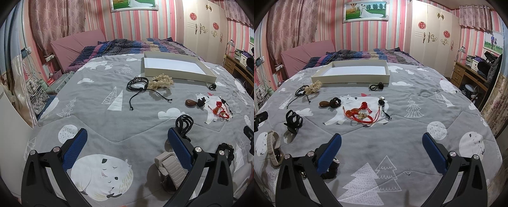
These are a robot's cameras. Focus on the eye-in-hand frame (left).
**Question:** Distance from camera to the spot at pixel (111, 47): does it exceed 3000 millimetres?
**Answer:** no

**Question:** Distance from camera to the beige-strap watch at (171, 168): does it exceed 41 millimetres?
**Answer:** yes

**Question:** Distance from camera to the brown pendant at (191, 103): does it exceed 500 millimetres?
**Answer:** no

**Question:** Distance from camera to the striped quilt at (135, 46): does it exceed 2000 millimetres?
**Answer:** no

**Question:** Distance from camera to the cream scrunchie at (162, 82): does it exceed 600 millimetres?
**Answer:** no

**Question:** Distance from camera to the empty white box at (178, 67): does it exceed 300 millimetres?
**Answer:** yes

